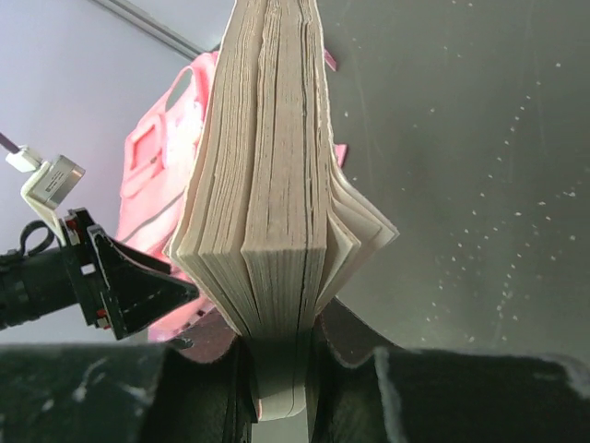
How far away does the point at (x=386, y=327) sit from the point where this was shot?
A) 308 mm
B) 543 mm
A) 308 mm
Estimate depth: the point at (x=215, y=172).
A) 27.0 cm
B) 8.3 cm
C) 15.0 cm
B) 8.3 cm
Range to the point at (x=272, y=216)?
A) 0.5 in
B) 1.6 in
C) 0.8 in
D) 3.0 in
D) 3.0 in
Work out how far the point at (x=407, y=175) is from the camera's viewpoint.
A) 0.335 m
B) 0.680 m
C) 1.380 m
A) 0.335 m
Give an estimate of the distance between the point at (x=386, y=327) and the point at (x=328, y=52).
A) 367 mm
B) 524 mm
A) 367 mm
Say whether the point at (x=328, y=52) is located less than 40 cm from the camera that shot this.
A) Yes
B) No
B) No
